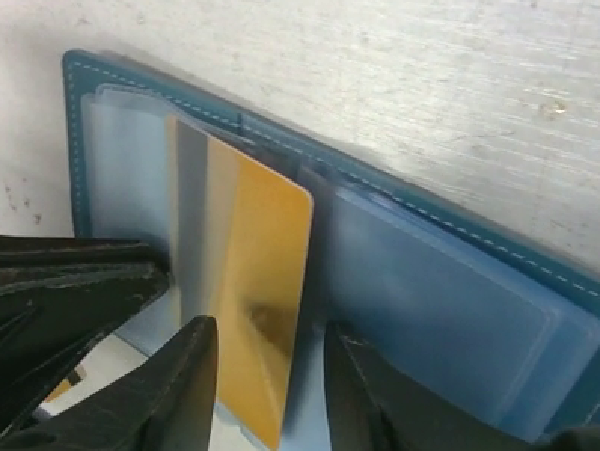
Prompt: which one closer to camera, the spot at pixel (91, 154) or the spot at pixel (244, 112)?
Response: The spot at pixel (244, 112).

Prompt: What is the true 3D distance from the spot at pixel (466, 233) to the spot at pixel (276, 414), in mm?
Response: 75 mm.

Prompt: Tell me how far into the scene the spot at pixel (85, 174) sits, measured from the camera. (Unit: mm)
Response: 191 mm.

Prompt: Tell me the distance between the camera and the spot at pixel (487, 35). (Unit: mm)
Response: 110 mm.

